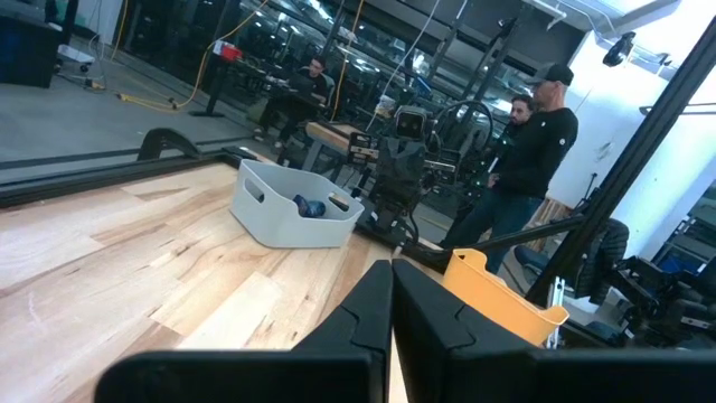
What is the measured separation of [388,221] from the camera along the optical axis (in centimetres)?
76.8

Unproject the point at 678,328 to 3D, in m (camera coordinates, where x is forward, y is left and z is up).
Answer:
(0.722, -0.640, -0.249)

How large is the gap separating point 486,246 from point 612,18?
15.247ft

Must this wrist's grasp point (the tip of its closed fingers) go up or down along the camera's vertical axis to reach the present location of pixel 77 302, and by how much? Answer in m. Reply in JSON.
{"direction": "down", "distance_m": 0.062}

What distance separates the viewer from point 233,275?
42.8 centimetres

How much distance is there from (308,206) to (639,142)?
2.081 ft

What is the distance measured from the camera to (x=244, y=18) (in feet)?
14.76

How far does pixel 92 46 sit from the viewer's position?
14.076 feet

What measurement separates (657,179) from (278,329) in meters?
5.02

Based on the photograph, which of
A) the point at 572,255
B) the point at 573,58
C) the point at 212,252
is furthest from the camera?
the point at 573,58

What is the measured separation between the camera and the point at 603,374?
3.5 cm

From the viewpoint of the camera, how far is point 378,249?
2.414 ft

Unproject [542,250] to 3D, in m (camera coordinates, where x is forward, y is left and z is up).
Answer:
(3.434, -1.730, -0.430)

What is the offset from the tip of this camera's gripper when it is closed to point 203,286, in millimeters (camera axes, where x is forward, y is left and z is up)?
(278, 179, -68)

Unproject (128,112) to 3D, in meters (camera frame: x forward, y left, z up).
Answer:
(3.428, 2.219, 0.883)

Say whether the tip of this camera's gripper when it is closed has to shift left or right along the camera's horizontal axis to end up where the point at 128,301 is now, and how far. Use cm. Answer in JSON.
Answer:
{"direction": "left", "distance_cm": 21.8}

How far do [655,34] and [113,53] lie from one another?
6371mm

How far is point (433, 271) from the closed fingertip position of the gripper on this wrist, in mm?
680

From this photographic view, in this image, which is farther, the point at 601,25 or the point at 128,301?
the point at 601,25

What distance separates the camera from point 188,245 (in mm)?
441

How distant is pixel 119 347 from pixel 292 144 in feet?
14.68

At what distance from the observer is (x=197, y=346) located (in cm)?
31.2

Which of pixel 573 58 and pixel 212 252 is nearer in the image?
pixel 212 252

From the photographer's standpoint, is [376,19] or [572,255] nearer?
[572,255]

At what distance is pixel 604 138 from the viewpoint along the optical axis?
466.3cm

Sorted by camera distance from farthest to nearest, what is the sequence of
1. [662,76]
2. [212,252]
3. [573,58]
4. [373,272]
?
[573,58] → [662,76] → [212,252] → [373,272]

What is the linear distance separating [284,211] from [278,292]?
0.401 feet
